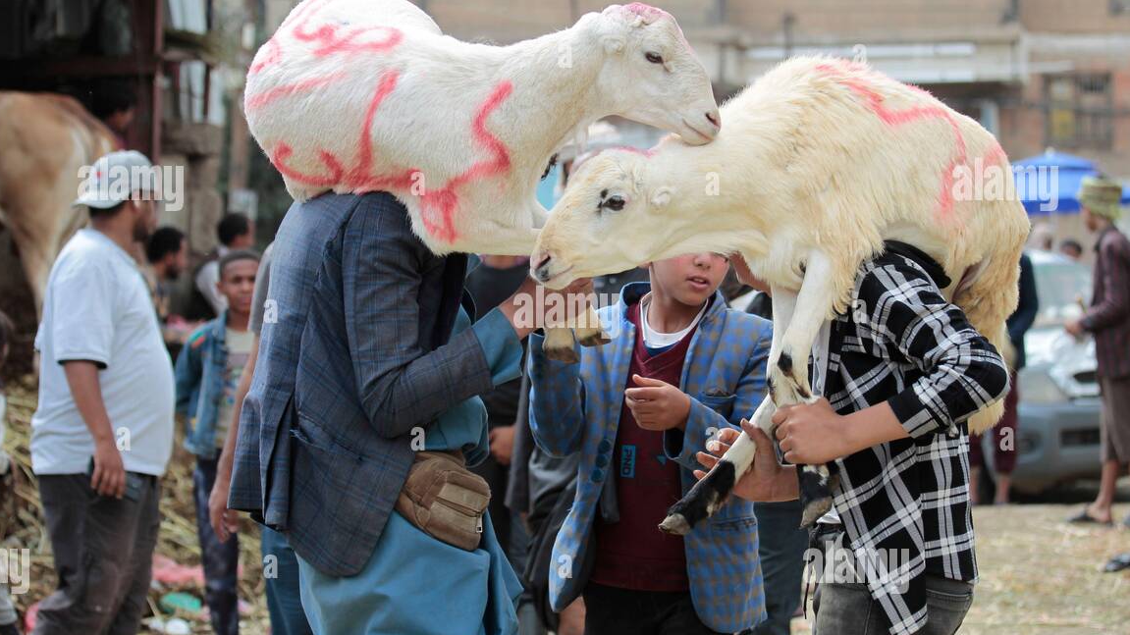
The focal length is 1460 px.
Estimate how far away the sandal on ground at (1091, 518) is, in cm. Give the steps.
Endpoints: (1066, 520), (1112, 522)
Physical size ≈ 29.4 cm
Apparent size = √((1112 − 1066)² + (522 − 520)²) = 46 px
Distance = focal length × physical size / apparent size = 1460 × 29.4 / 46 = 933.1 cm
